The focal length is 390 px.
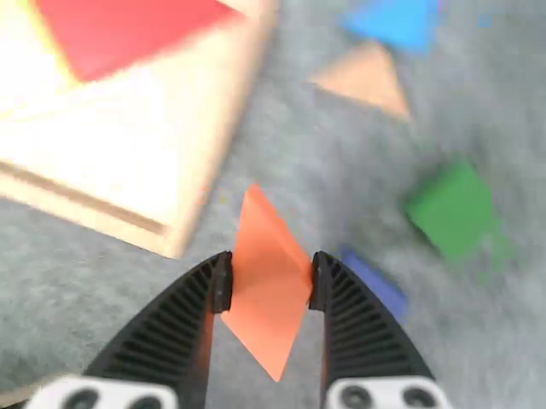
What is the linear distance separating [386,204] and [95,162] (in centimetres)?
14.1

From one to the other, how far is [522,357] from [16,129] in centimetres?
29.5

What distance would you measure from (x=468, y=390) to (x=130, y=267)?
0.212 meters

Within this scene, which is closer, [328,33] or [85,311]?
[328,33]

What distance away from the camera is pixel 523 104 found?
7.18 inches

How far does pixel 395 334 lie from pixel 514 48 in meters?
0.154

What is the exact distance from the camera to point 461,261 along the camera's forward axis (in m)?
0.207

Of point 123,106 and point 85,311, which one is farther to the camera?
point 85,311

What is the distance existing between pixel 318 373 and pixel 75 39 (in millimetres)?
208

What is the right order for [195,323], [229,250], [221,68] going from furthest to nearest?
1. [229,250]
2. [221,68]
3. [195,323]

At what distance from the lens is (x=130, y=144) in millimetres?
175

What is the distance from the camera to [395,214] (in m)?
0.197

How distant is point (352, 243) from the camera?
0.201 metres

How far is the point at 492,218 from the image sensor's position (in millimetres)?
199

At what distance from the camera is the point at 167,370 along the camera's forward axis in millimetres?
81

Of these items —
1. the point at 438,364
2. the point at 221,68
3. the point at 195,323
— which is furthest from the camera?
the point at 438,364

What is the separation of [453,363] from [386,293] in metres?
0.072

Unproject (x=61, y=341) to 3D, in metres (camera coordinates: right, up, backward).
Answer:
(-0.111, -0.076, -0.209)

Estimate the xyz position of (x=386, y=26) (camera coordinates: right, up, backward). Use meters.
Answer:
(0.049, 0.072, -0.161)

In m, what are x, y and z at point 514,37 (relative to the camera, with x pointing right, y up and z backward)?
(0.110, 0.073, -0.173)

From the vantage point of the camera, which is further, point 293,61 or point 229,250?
point 229,250

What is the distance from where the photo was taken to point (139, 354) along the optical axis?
3.28 inches

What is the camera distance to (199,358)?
8.8 cm
